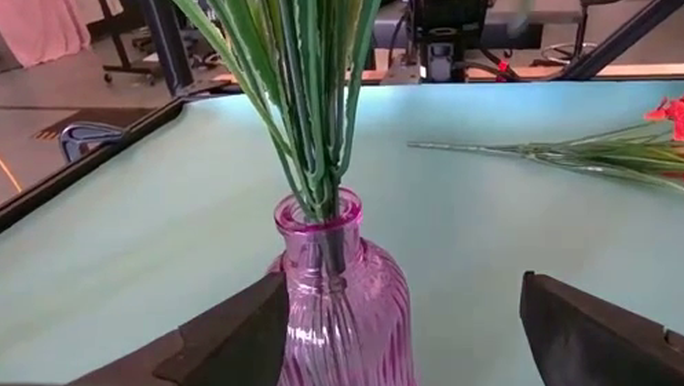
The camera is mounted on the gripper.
What's the distance from my viewpoint to pixel (51, 207)? Answer in a sentence. -> Pixel (51, 207) is at a depth of 439 millimetres.
Tell me whether the vase at (343, 334) is closer to the camera than pixel (413, 254). True or false? -> true
From this vantage point, how far off is pixel (527, 309)? Answer in a sentence. -> The range from the camera to pixel (527, 309) is 100 millimetres.
So how far away from us is pixel (281, 301) in this picture? Answer in a sentence. -> Pixel (281, 301) has a depth from the camera of 98 millimetres.
